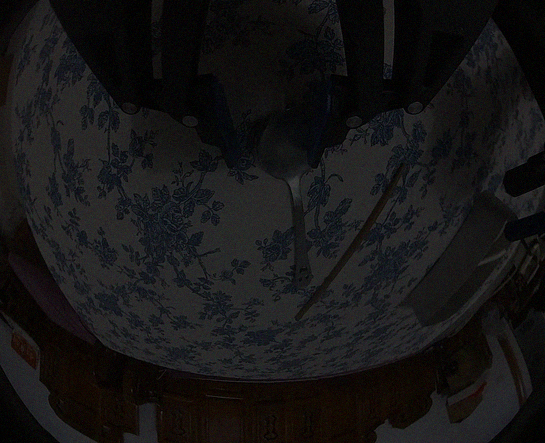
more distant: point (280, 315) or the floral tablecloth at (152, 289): point (280, 315)
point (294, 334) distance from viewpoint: 265 mm
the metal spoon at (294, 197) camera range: 147 mm
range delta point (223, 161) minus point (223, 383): -660 mm
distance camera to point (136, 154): 119 mm
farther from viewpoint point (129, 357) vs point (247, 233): point (129, 357)
